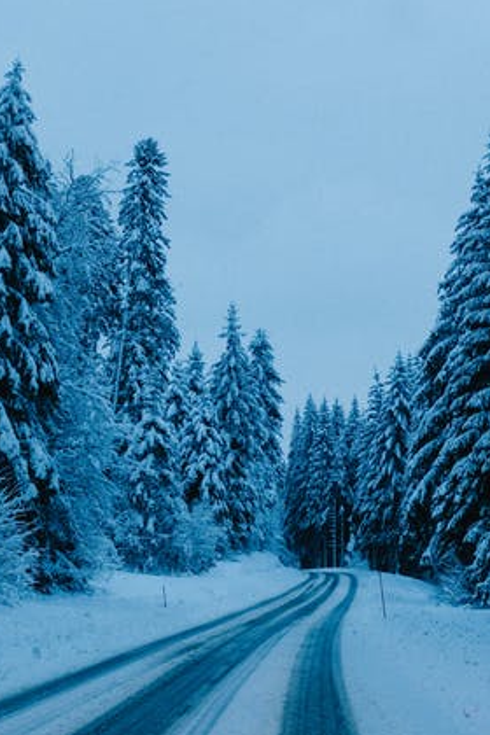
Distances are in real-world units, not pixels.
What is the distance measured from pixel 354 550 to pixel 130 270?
51.8 metres

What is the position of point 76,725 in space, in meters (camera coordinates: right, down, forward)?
(-1.64, 3.48, 6.89)

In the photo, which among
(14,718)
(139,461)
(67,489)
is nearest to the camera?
(14,718)

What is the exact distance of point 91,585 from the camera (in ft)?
76.7

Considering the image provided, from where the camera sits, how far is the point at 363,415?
3119 inches

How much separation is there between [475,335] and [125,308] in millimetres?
18591

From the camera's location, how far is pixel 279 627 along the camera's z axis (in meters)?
17.7

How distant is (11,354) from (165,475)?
16.8 m

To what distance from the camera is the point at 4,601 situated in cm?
1682

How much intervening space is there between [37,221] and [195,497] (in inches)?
1224

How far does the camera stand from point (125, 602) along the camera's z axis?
2267cm

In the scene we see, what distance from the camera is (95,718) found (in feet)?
23.8

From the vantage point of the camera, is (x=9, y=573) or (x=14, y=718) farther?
(x=9, y=573)

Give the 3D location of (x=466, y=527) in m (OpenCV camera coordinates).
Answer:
(7.27, 5.30, 24.11)

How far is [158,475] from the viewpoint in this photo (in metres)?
35.1

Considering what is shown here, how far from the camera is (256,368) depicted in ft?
212

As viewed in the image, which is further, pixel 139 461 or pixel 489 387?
pixel 139 461

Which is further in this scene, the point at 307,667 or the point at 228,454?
the point at 228,454

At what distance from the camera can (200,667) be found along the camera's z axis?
10.9 m

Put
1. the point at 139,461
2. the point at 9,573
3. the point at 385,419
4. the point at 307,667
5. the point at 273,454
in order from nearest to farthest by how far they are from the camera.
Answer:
the point at 307,667, the point at 9,573, the point at 139,461, the point at 385,419, the point at 273,454

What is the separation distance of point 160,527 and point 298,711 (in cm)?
2972

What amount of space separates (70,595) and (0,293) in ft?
30.9

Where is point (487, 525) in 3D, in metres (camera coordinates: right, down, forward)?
(7.68, 5.06, 23.29)
